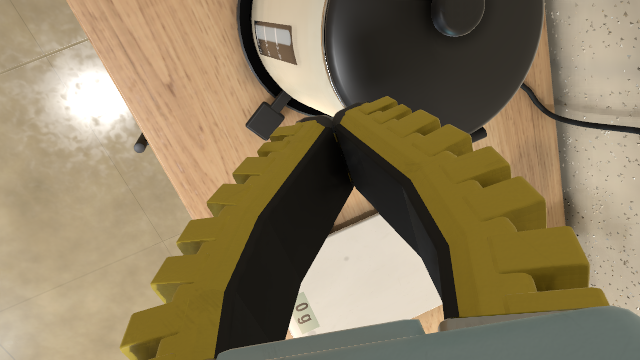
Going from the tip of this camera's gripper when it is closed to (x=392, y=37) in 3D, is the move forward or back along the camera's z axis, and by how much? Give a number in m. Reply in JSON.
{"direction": "forward", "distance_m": 0.056}

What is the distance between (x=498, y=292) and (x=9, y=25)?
1285 millimetres

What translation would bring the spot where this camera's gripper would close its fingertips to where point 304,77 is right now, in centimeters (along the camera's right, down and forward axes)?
(-1.8, -5.3, 11.4)

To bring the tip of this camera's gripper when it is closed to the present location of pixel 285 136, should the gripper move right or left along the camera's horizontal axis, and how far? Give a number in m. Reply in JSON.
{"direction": "left", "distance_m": 0.019}

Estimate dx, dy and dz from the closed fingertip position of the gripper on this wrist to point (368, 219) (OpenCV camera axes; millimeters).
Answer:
(48, 55, 337)

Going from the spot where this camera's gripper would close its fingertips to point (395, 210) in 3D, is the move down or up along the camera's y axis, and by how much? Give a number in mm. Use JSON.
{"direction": "down", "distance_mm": 18}

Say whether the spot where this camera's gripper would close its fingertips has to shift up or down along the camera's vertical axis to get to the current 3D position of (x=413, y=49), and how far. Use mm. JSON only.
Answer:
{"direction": "up", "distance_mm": 53}

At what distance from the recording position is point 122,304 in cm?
135.5

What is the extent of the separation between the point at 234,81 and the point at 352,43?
0.232 metres

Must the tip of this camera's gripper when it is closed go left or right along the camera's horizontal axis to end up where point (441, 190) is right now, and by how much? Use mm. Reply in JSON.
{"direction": "right", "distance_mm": 17}

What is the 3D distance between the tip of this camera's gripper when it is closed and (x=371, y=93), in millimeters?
76

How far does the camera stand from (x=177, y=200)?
126.7 centimetres

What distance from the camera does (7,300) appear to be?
4.137 feet

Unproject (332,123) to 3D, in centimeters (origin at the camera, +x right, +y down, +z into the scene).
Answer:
(0.4, -1.8, 13.0)

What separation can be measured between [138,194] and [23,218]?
316 millimetres

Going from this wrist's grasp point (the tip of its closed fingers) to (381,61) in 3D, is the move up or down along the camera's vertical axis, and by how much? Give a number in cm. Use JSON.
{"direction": "up", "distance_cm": 4.7}

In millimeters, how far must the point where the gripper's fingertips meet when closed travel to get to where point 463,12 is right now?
92

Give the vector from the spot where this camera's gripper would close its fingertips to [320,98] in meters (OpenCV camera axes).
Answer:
(-0.008, -0.040, 0.112)

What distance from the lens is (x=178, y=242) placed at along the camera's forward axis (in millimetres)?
101

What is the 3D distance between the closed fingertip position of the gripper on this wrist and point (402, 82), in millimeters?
83
